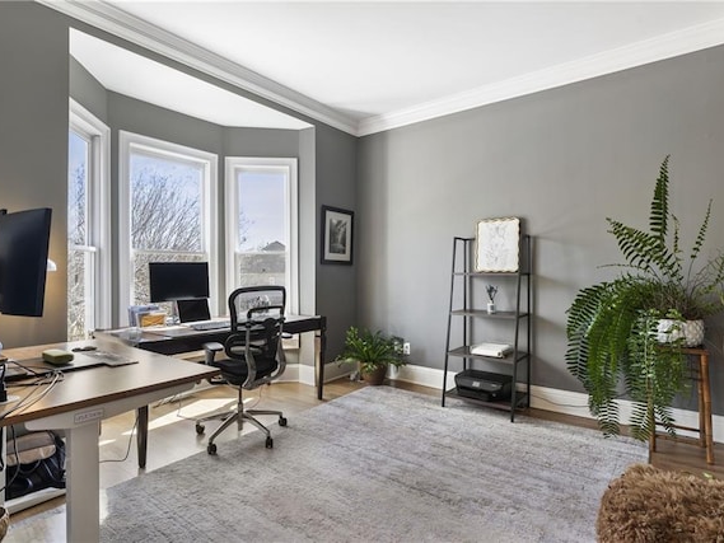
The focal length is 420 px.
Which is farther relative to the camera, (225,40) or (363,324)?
(363,324)

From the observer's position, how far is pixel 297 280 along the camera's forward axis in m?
4.25

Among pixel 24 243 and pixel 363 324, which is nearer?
pixel 24 243

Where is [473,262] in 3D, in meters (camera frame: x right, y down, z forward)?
(1.00, -0.08, 3.81)

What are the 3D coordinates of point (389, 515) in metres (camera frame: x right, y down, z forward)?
(0.13, 1.13, 1.96)

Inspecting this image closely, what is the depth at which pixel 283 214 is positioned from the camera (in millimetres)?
4349

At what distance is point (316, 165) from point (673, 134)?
2.85 meters

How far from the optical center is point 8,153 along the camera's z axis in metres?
2.16

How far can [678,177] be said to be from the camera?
2.95 metres

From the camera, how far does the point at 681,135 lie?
2942 mm

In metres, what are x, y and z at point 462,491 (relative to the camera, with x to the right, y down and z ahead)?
(0.51, 1.12, 2.17)

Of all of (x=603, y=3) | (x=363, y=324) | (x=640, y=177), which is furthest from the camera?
(x=363, y=324)

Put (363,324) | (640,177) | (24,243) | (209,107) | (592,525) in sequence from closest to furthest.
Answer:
(24,243) → (592,525) → (640,177) → (209,107) → (363,324)

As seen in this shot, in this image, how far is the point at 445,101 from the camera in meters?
3.91

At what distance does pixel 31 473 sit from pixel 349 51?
10.4ft

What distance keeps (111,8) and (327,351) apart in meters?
3.18

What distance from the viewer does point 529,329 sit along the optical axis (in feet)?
11.5

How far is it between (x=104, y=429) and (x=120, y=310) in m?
0.93

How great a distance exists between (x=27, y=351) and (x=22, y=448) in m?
0.54

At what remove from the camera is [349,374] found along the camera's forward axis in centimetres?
442

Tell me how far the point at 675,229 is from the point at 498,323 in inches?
55.8

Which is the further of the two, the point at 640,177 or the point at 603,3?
the point at 640,177

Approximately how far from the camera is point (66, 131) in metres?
2.40
